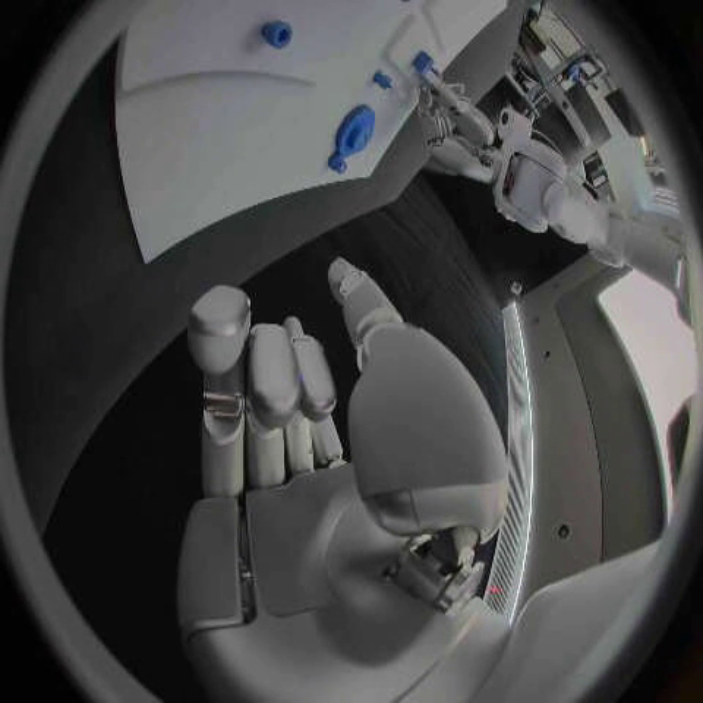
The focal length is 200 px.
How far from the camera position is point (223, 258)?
213 mm

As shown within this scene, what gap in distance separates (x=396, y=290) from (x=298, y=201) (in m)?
0.835

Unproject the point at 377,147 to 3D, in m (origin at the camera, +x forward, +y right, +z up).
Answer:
(0.273, 0.055, 0.285)

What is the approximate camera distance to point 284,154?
0.154 metres

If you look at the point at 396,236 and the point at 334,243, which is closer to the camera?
the point at 334,243

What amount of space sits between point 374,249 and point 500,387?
4.775ft

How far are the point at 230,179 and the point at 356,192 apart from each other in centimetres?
33.0

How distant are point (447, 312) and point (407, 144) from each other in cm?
107.2

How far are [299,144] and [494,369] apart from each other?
6.220 feet

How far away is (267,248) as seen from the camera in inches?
11.25

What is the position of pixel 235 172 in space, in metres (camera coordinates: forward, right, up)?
(0.127, -0.095, 0.123)

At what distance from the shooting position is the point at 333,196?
329 mm

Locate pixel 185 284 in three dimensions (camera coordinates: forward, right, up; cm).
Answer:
(18.0, -18.7, 6.2)

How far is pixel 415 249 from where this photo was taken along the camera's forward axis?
4.240 feet

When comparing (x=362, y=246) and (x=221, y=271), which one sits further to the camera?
(x=362, y=246)

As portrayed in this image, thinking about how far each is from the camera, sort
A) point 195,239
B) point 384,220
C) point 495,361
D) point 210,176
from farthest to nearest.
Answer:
1. point 495,361
2. point 384,220
3. point 195,239
4. point 210,176

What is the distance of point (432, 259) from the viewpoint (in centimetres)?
138.9

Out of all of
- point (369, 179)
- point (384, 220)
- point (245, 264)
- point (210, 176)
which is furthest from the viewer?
point (384, 220)

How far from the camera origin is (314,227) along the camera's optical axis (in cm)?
36.9

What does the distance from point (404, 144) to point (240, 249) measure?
1.319ft

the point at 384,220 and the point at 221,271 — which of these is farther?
the point at 384,220

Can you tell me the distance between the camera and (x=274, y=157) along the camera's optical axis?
14.8 cm

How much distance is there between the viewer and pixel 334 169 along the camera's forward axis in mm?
218
